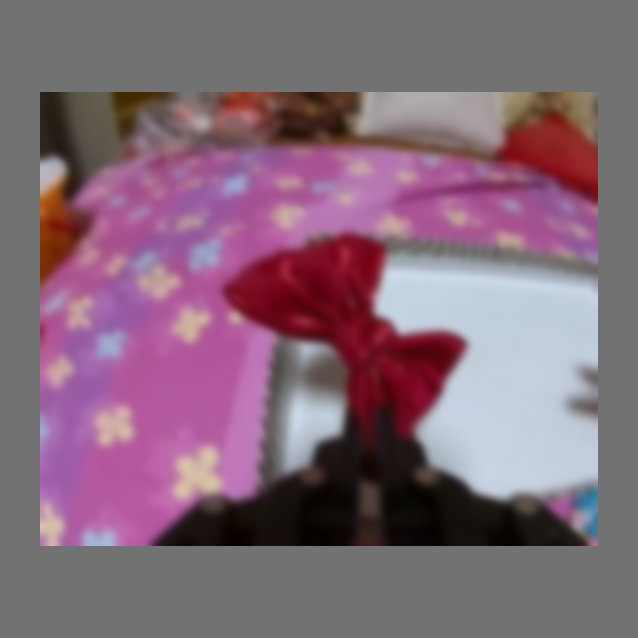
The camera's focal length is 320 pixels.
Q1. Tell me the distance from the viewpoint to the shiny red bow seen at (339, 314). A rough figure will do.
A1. Approximately 13 cm.

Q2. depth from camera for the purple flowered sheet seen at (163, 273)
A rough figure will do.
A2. Its depth is about 31 cm.

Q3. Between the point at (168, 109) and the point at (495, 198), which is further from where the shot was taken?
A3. The point at (168, 109) is further.

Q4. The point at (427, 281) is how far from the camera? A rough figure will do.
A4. Its depth is about 28 cm.

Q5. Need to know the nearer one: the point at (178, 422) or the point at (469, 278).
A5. the point at (178, 422)

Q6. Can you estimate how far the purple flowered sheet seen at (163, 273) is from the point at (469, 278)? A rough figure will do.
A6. 31 cm or so.

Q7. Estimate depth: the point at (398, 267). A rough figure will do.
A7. 29 cm.

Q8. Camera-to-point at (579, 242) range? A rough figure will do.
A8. The point at (579, 242) sits about 34 cm away.

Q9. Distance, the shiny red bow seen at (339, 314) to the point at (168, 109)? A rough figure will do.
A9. Approximately 90 cm.

